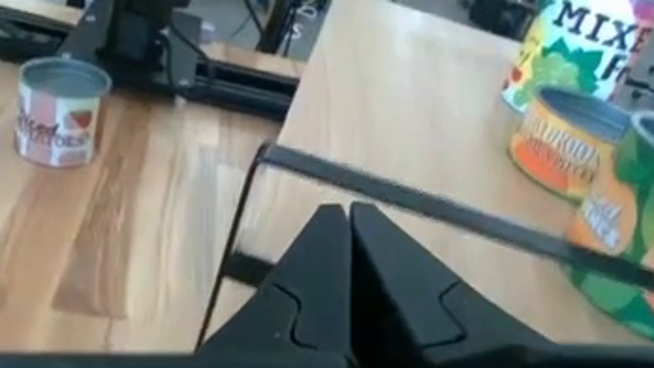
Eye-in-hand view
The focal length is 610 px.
What's the spatial distance between pixel 192,102 and the shelf at pixel 423,107 (centimetres)? Digits only.
31
What is the depth value of the shelf at pixel 423,107 (centimetres)? Digits only.
34
Depth of pixel 177,87 from the viewer (centimetres)? Digits only.
55
Estimate the distance between the camera and pixel 585,248. Use centimetres. Digits only.
18
Which is the more faraway one, pixel 109,64 or pixel 209,199?
pixel 109,64
